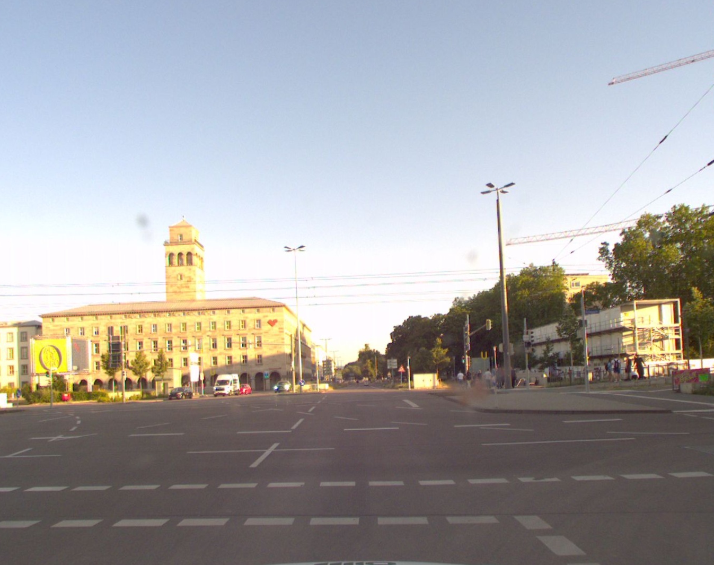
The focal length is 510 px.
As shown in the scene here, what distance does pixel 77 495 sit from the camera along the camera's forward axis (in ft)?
21.3

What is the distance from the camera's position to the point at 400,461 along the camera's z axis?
326 inches

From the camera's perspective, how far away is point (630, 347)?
190ft

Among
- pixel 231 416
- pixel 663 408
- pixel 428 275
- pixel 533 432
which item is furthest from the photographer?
pixel 428 275

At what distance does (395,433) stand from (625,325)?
5483 cm

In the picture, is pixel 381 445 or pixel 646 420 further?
pixel 646 420

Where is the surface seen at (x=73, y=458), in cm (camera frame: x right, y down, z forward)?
(-557, 340, 958)

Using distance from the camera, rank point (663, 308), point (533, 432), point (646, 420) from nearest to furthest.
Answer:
point (533, 432), point (646, 420), point (663, 308)

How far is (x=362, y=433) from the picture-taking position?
1242 cm

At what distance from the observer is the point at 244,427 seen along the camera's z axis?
47.6ft

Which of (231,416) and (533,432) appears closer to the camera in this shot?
(533,432)

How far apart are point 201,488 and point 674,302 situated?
74.2 meters

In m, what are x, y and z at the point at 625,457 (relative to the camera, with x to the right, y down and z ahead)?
(4.32, 2.78, 8.03)

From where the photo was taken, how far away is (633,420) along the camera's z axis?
502 inches

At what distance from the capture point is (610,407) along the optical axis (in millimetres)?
15058

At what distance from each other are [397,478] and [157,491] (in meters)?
3.32

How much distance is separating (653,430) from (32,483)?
39.0 ft

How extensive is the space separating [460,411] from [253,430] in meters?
7.38

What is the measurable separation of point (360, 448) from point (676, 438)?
20.1ft

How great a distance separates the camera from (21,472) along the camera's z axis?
8334 mm

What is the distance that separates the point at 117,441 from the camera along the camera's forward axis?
12331mm

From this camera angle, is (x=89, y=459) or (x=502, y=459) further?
(x=89, y=459)

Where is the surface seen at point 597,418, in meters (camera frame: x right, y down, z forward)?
(6.48, 3.62, 13.57)
